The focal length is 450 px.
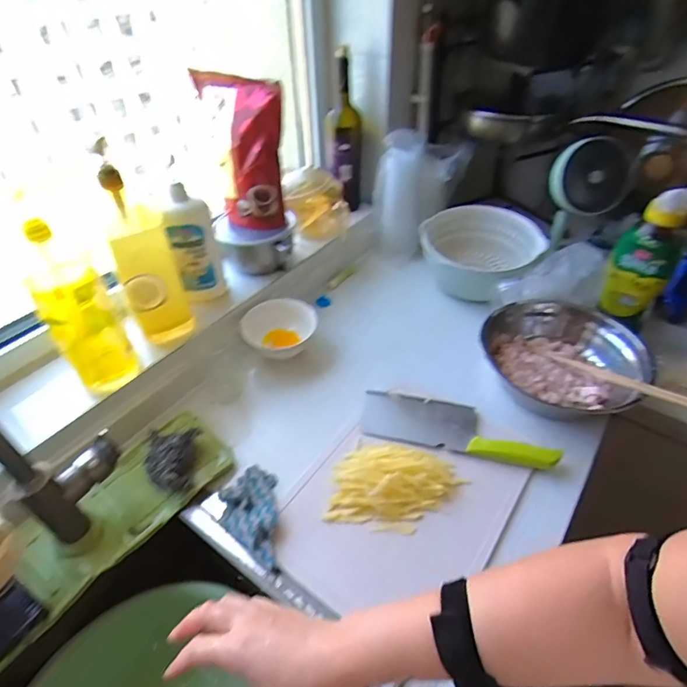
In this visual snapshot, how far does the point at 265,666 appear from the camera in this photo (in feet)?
1.146

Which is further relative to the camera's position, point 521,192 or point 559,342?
point 521,192

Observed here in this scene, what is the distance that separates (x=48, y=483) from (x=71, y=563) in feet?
0.386

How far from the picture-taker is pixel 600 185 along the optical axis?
85.7cm

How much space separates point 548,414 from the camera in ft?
2.254

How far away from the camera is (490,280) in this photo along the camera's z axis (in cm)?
83.9

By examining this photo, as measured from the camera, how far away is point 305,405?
791 mm

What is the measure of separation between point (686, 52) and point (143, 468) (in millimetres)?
1221

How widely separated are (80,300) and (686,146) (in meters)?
1.200

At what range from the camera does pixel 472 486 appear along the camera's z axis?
612 mm

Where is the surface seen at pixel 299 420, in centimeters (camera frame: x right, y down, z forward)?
(-7.6, 13.2, 78.2)

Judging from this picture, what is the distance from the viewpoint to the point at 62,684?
59.0 centimetres

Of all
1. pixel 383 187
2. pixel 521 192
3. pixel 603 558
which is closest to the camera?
pixel 603 558

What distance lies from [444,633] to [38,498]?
44.4 centimetres

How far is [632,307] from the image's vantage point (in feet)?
2.668

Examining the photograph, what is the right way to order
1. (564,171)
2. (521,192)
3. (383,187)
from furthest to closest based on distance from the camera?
(521,192) → (383,187) → (564,171)

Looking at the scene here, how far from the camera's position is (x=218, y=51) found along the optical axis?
1047 mm

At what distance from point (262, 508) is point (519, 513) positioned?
13.26 inches

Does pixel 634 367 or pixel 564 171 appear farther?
pixel 564 171

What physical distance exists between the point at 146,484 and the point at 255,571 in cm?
19.1

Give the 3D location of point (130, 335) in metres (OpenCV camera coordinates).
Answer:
(-0.336, -0.012, 0.717)

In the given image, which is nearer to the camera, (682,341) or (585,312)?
(585,312)

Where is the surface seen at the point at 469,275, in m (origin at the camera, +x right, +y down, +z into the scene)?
(0.237, -0.128, 0.853)
